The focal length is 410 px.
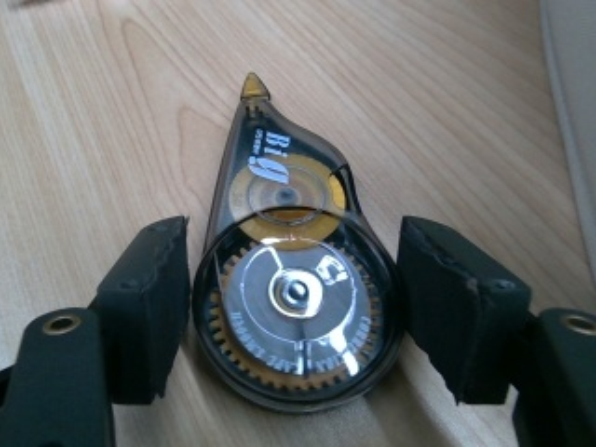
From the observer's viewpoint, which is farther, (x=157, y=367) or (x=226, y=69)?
(x=226, y=69)

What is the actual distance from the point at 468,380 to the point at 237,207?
0.199ft

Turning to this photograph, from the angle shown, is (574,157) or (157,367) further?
(574,157)

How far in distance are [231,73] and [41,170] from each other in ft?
0.24

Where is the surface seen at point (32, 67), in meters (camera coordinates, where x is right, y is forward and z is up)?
(-0.101, 0.144, 0.060)

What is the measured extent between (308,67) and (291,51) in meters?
0.01

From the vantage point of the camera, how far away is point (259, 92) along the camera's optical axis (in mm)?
127

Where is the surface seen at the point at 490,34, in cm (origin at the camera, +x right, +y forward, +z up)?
(7.7, 17.0, 7.6)

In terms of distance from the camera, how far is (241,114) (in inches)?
4.81

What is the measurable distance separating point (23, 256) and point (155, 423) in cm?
6.1

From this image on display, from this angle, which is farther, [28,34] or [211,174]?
[28,34]

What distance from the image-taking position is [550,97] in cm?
15.4

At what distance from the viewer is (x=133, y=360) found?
0.07 meters

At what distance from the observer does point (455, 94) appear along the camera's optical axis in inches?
5.97

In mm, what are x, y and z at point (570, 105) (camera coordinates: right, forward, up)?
(96, 152, 42)

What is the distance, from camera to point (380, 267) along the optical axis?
0.287 feet

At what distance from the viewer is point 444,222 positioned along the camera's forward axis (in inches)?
4.87

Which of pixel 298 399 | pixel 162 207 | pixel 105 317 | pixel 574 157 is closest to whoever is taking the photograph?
pixel 105 317

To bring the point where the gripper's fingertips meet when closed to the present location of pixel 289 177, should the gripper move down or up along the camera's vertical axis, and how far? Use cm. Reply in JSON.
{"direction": "up", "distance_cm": 2.1}

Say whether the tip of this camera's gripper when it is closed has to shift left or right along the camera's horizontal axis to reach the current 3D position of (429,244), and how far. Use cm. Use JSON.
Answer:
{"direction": "right", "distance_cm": 2.8}

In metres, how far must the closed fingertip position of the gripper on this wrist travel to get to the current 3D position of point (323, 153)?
0.03

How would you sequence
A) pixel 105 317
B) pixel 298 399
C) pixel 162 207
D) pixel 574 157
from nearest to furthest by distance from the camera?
pixel 105 317 → pixel 298 399 → pixel 162 207 → pixel 574 157

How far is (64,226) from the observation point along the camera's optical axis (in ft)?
0.37

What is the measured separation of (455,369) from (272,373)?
0.04m

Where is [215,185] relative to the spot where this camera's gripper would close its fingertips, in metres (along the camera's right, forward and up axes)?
(-0.024, 0.011, 0.020)

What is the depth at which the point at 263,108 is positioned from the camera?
4.82 inches
